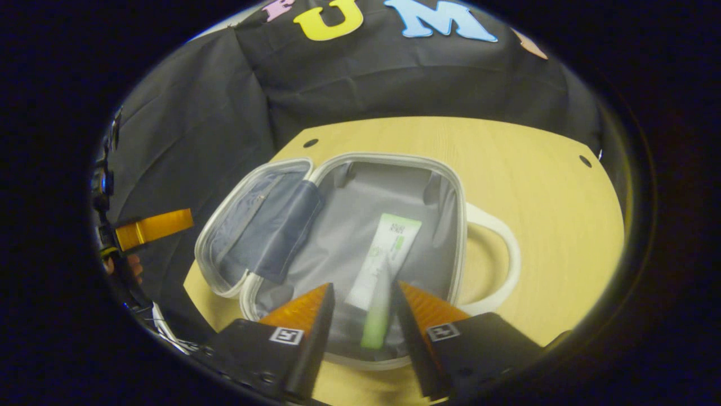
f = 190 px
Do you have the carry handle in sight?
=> Yes.
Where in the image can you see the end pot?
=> I can't see the end pot here.
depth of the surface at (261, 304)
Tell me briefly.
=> Approximately 158 mm.
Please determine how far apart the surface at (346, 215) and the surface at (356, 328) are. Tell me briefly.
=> roughly 174 mm
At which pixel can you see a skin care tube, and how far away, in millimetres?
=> (378, 262), 213 mm
